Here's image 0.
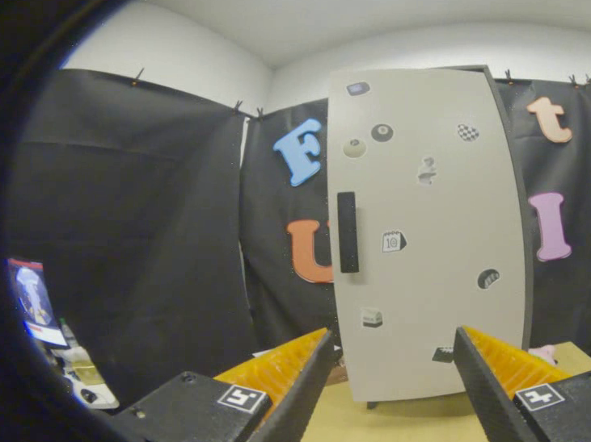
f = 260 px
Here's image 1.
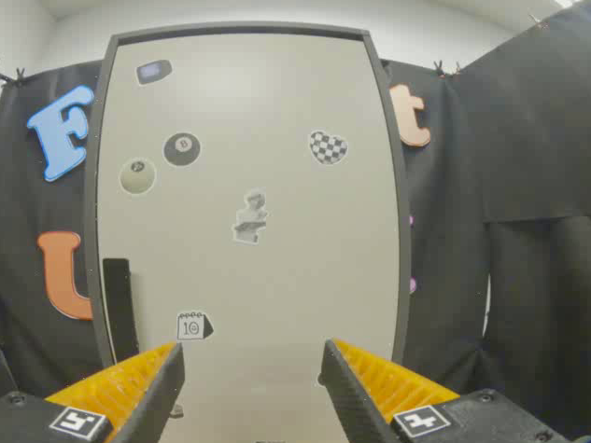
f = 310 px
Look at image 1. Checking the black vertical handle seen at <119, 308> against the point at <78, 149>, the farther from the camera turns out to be the point at <78, 149>.
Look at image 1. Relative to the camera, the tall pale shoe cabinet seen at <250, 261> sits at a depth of 11.9 inches.
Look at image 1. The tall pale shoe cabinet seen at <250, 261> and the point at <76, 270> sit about 26.8 inches from each other.
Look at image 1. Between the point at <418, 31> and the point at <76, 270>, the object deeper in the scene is the point at <418, 31>.
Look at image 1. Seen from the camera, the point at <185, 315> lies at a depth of 11.4 inches.
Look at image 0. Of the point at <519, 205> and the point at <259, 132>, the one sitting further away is the point at <259, 132>.
